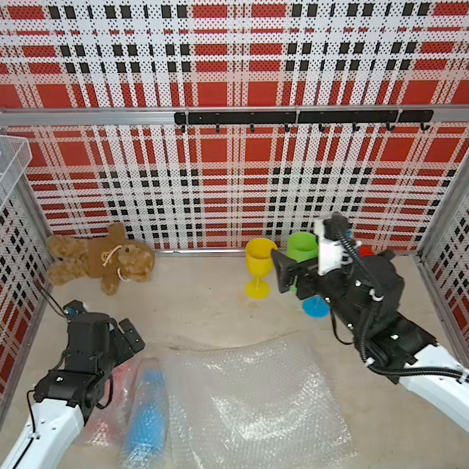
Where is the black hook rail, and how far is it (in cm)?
(321, 117), 90.1 cm
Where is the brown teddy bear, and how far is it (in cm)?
(111, 259), 111.5 cm
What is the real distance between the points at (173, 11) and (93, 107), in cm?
28.3
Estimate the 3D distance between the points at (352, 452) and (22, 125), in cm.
106.0
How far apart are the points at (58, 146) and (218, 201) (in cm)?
44.6
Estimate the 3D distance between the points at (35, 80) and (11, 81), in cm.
5.4
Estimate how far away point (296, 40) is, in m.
0.808
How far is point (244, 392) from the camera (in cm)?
90.5
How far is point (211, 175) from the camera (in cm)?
107.8
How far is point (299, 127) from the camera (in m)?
0.966
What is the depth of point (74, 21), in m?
0.775
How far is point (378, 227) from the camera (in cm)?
122.3
